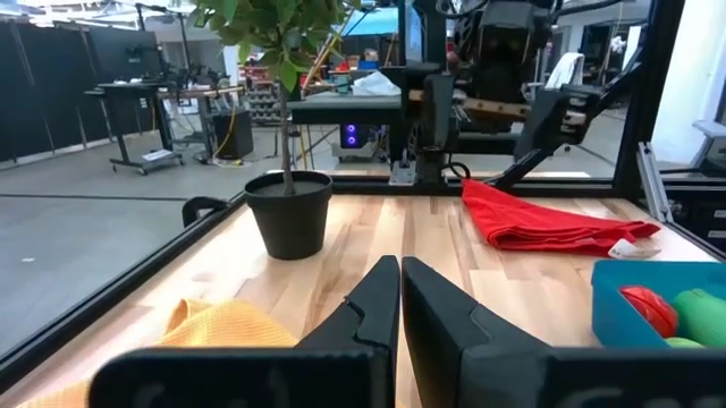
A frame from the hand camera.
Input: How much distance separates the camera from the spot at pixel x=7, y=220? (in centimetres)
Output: ~273.3 centimetres
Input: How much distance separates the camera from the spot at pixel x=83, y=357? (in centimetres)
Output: ~34.1 centimetres
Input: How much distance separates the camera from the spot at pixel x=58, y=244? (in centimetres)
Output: ~233.7 centimetres
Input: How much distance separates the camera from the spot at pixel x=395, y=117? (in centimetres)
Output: ~103.7 centimetres
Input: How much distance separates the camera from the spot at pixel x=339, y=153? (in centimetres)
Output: ~355.9 centimetres
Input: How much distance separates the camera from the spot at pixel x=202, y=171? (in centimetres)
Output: ~371.7 centimetres
